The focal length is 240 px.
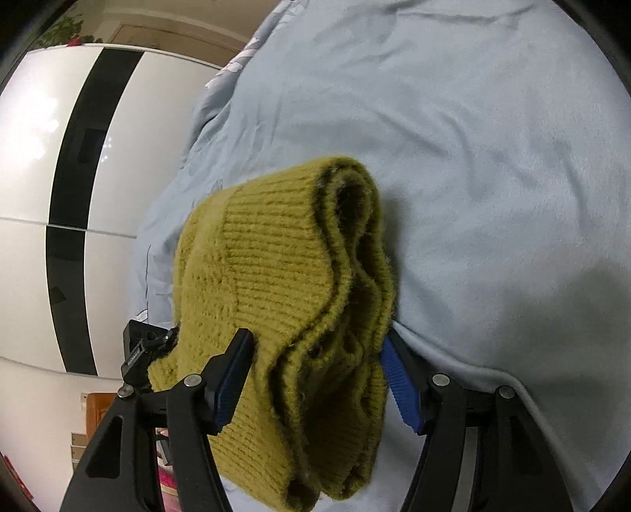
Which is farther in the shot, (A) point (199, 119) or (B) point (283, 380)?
(A) point (199, 119)

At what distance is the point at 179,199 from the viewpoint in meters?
0.469

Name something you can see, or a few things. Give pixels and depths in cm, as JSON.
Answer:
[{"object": "bed cover", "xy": [473, 158], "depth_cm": 7.8}]

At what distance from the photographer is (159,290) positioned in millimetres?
513

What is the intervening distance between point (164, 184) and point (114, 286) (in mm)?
653

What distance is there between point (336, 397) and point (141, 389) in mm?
314

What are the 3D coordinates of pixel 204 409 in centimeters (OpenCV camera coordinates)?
(-3.5, 4.3, 6.2)

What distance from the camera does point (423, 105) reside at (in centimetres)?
9.6

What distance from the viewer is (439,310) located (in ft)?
0.266

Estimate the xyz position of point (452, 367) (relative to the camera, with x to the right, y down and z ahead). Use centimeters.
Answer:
(5.0, 3.5, 7.3)

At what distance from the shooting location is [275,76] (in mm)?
155

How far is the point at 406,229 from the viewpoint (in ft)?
0.341

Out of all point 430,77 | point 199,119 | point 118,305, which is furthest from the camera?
point 118,305

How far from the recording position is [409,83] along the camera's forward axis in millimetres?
99

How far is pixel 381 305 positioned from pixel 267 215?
2.42 inches

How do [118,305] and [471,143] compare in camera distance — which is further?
[118,305]

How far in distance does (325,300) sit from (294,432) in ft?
0.184

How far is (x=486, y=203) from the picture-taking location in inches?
2.90
